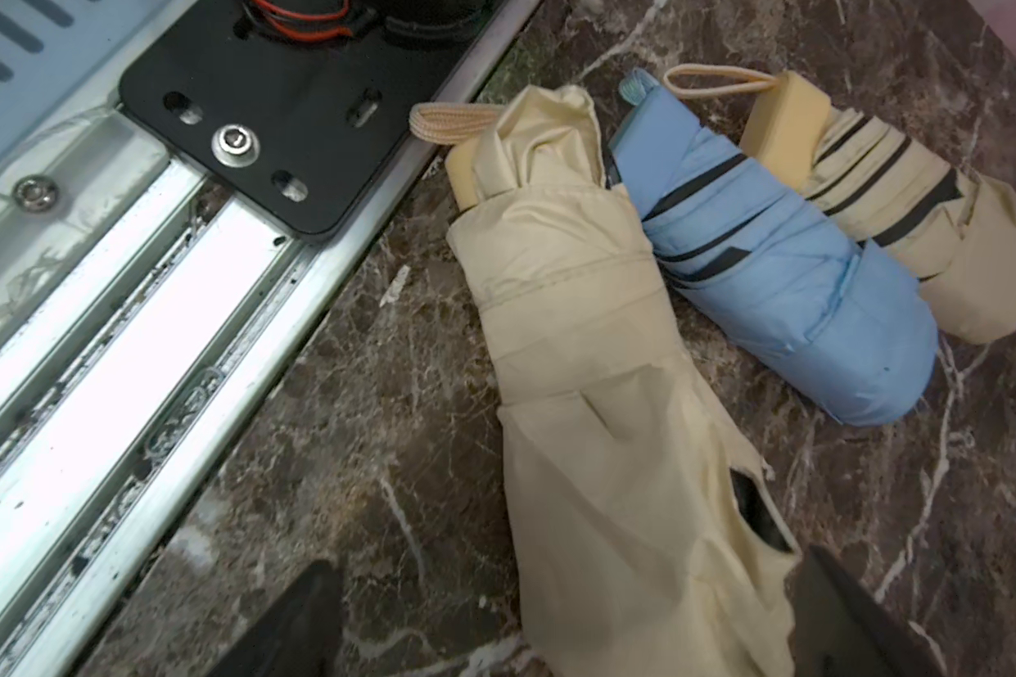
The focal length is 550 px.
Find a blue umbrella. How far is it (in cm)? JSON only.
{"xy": [811, 299], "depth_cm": 21.1}
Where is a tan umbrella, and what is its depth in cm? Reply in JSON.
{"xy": [593, 394], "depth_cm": 15.4}
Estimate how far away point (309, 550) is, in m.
0.165
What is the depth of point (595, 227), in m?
0.163
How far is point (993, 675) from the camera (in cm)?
27.1
